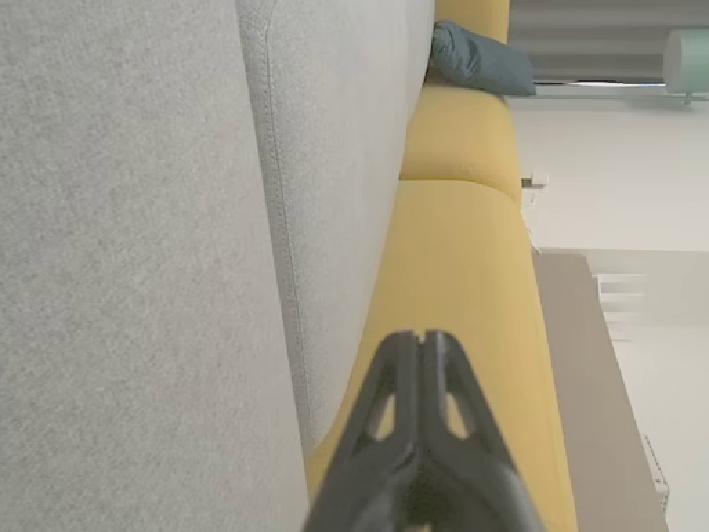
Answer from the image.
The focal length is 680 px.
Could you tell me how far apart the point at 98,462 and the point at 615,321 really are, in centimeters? 208.4 cm.
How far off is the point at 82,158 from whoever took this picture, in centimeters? 22.2 cm.
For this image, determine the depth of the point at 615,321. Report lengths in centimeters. 209.7 cm.
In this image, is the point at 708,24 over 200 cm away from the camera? Yep.
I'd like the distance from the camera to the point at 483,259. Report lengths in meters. 1.357 m.
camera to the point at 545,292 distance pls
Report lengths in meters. 1.810 m.
